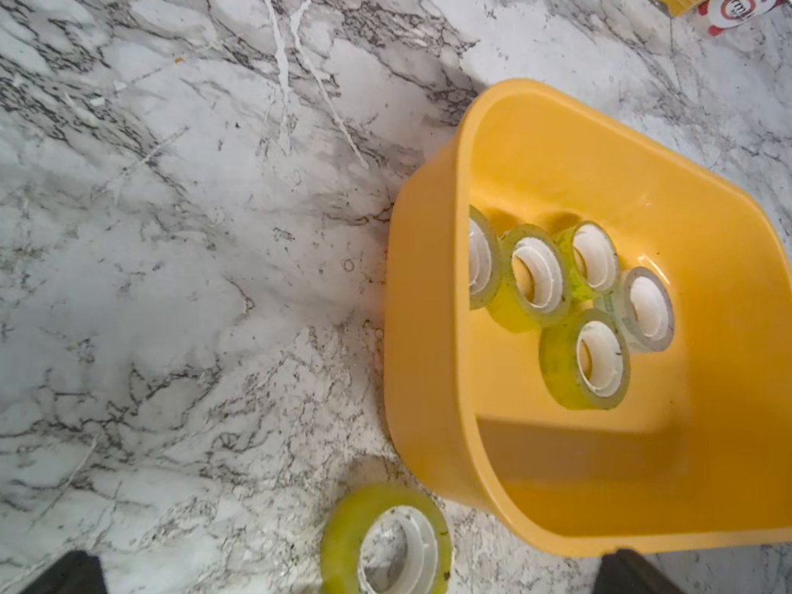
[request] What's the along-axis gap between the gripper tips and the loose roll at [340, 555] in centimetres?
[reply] 5.6 centimeters.
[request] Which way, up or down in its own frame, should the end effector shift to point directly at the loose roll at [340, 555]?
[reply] Down.
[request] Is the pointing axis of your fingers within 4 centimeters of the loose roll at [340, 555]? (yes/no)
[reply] No.
